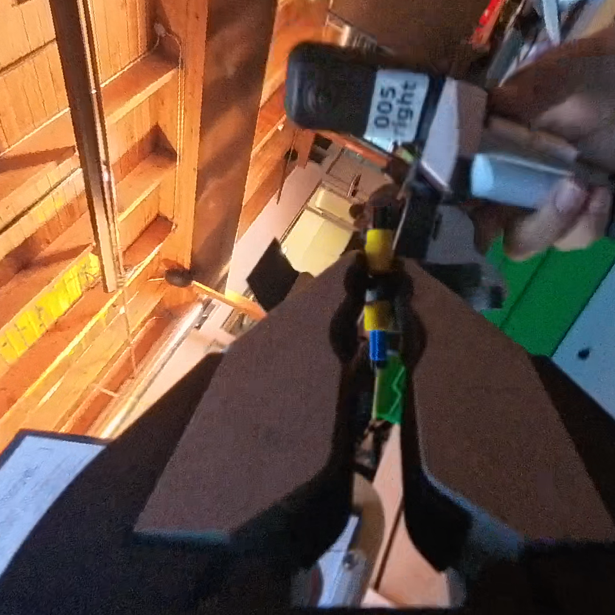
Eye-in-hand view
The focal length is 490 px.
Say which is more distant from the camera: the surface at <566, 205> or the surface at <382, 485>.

I think the surface at <382, 485>.

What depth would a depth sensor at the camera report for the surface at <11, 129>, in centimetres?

Depth: 395.4 centimetres.

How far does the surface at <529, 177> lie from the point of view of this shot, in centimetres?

Maybe 19.5 centimetres.

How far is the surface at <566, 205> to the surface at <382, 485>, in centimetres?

~54.4 centimetres

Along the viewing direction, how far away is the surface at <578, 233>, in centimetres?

About 22.2 centimetres.

